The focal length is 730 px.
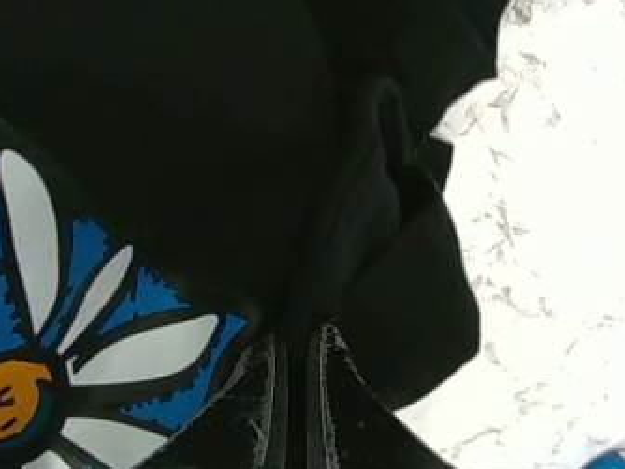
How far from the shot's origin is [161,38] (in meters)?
0.183

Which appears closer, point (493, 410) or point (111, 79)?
point (111, 79)

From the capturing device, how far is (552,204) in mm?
317

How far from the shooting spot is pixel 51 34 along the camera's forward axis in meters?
0.174

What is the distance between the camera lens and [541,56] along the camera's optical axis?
284mm

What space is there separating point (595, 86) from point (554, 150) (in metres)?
0.031

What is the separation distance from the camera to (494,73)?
0.244 metres

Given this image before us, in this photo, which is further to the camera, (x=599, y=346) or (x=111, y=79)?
(x=599, y=346)

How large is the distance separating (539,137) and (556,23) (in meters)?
0.045

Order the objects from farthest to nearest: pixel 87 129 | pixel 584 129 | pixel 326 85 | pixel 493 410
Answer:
1. pixel 493 410
2. pixel 584 129
3. pixel 326 85
4. pixel 87 129

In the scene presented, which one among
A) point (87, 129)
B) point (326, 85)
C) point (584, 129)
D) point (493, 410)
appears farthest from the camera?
point (493, 410)

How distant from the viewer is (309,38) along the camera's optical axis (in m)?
0.200

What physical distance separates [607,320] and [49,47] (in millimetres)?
296

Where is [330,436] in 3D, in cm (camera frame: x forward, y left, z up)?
(8.9, -0.2, -2.4)

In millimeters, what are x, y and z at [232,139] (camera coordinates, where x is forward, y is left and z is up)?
(192, 21, 25)

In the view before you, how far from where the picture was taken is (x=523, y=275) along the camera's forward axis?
325 millimetres

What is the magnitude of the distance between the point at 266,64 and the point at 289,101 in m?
0.011

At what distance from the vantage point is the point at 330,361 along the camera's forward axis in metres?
0.118

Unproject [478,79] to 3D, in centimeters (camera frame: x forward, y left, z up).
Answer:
(23.9, -5.4, 5.1)

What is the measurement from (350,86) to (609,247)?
196 millimetres

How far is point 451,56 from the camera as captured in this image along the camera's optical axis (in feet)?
0.729
